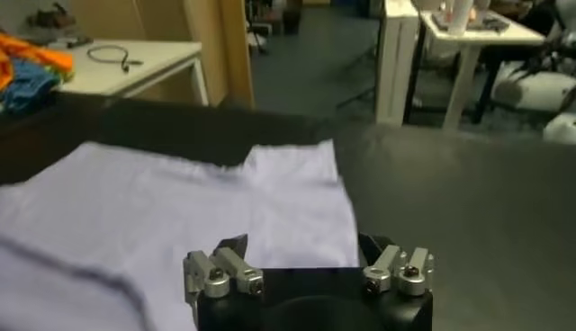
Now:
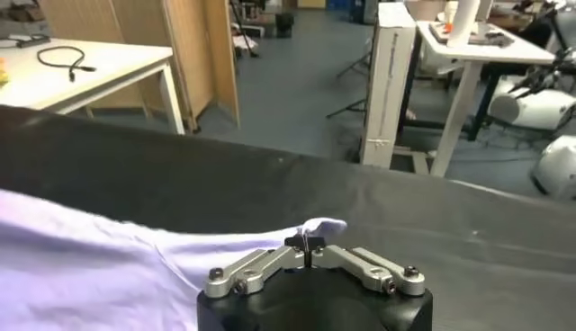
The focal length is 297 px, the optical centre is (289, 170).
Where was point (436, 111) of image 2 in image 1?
[442, 97]
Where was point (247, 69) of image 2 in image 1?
[257, 65]
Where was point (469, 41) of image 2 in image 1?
[467, 27]
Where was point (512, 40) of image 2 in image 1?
[507, 25]
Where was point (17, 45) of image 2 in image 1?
[67, 46]
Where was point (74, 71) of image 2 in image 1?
[126, 65]
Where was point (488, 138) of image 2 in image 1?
[492, 121]
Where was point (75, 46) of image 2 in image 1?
[117, 45]
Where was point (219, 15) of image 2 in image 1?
[234, 13]
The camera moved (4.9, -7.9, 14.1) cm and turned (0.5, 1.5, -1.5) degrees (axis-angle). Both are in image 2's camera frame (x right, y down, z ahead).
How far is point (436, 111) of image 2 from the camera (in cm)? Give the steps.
Match in image 1: (442, 97)
Lens distortion: small
Corrected for the turn = (442, 97) rotated by (-0.5, -1.5, 1.5) degrees = (434, 105)
Parallax in y = 105 - 111 = -6 px, too small to triangulate
Depth by eye ≈ 247.0 cm
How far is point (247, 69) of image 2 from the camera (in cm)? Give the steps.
Match in image 1: (257, 65)
Lens distortion: small
Corrected for the turn = (257, 65) rotated by (-0.5, -1.5, 1.5) degrees = (252, 67)
Parallax in x = 252 - 247 = 5 px, too small to triangulate
Depth by eye ≈ 339.0 cm
